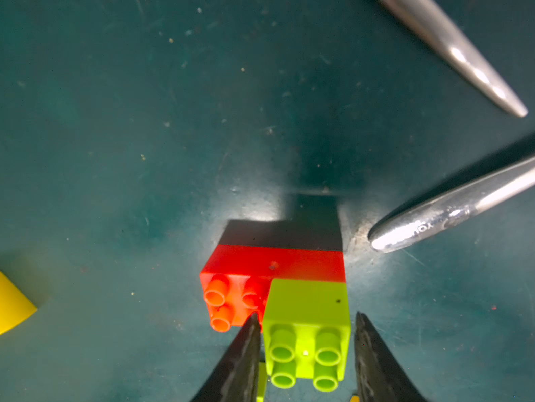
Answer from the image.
Operator: find the forward offset of the fork handle @ column 429, row 229 from the fingertips along the gripper's axis
I need it in centimetres. Reply in plain English.
Robot: Along the gripper's pointing direction, the fork handle @ column 429, row 229 lies ahead of the fingertips by 2.1 centimetres.
Operator: Would you say the fork handle @ column 429, row 229 is left or right of the gripper? Reply in plain English.
Robot: The side of the gripper that the fork handle @ column 429, row 229 is on is the right.
